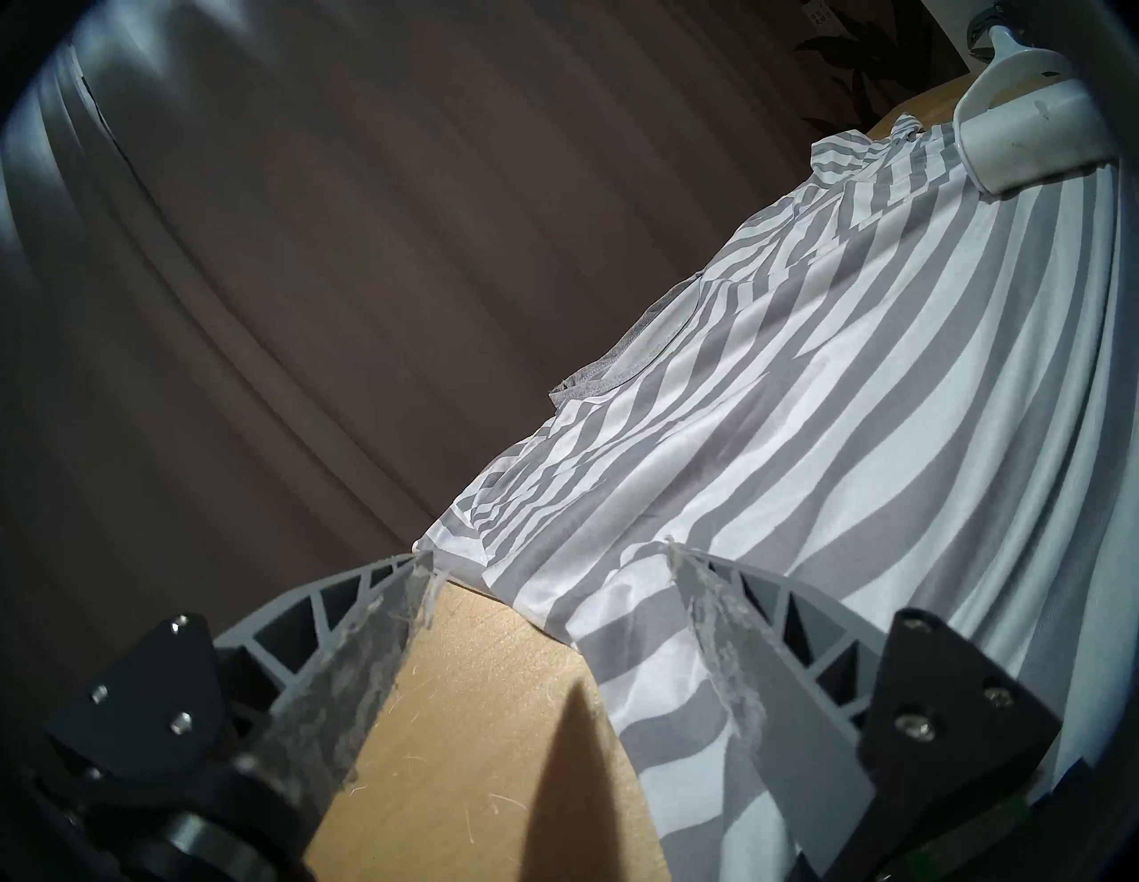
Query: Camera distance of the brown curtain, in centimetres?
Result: 83 cm
